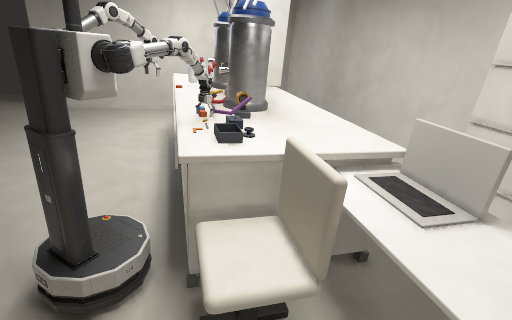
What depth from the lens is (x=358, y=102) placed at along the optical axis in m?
3.730

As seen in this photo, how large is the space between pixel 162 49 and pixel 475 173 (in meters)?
1.468

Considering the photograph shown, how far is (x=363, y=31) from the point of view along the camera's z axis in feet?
11.800

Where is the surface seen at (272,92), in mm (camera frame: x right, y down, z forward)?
(189, -775, 3223)

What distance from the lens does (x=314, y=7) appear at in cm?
480.6

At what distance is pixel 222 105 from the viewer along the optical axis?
7.657 feet

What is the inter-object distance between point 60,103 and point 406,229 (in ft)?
4.765

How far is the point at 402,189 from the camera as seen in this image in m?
1.344

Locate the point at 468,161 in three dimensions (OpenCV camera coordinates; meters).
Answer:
(0.899, 0.006, 1.188)

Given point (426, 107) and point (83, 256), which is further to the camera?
point (426, 107)

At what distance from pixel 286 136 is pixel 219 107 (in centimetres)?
80.0

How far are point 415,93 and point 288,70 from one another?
11.299 ft

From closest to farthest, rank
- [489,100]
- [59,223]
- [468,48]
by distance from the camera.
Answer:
[59,223] → [489,100] → [468,48]

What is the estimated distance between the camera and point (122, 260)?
144.9cm

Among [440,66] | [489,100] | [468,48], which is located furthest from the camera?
[440,66]

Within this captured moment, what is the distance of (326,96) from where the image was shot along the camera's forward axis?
14.779 ft

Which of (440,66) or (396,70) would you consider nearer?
(440,66)

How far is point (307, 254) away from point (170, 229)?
51.65 inches

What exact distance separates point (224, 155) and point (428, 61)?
2449 mm

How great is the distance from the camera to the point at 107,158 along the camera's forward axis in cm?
320.2

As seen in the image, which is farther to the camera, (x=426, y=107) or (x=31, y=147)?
(x=426, y=107)

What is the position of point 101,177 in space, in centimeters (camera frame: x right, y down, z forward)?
(-152.7, 17.3, 277.6)

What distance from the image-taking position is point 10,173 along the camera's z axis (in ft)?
8.843
